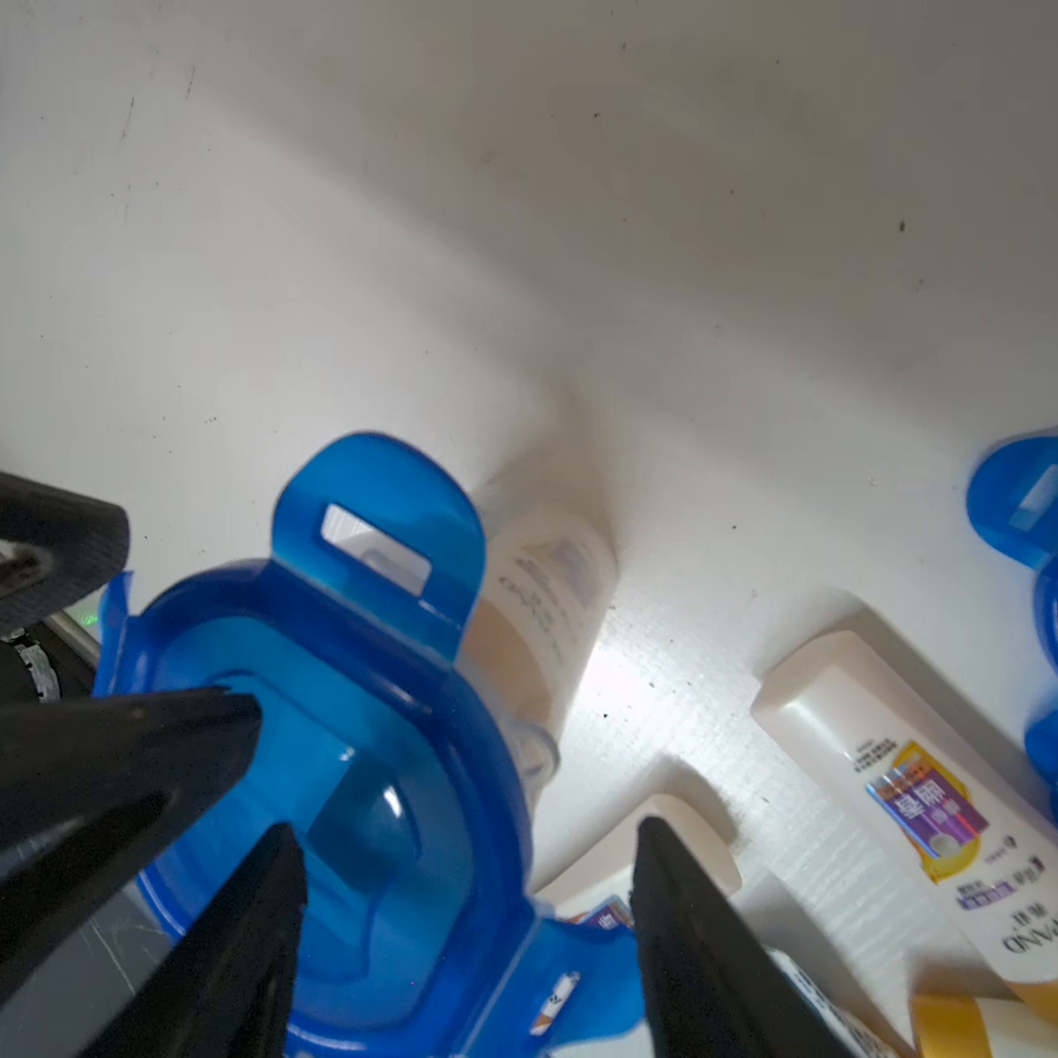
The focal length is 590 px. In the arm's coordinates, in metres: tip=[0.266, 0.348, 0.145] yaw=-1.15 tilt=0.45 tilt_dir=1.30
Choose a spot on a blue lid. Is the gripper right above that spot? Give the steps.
Blue lid: at (383, 769)
Where the gripper would land: (462, 855)
Error right in the image ≈ -0.011 m
Error up in the image ≈ 0.015 m
Image right, in the arm's axes = (cos(yaw), sin(yaw)) = (cos(-1.15), sin(-1.15)) = (0.408, -0.913)
Image up, in the arm's axes = (-sin(yaw), cos(yaw)) = (0.913, 0.408)
Move = error right * image right + error up * image up = -0.011 * (0.408, -0.913) + 0.015 * (0.913, 0.408) = (0.009, 0.016) m
New position = tip + move = (0.266, 0.348) + (0.009, 0.016) = (0.275, 0.364) m
Length of the move = sqrt(0.009^2 + 0.016^2) = 0.018 m
Lined up (within 0.02 m)? 0.018 < 0.02, so yes
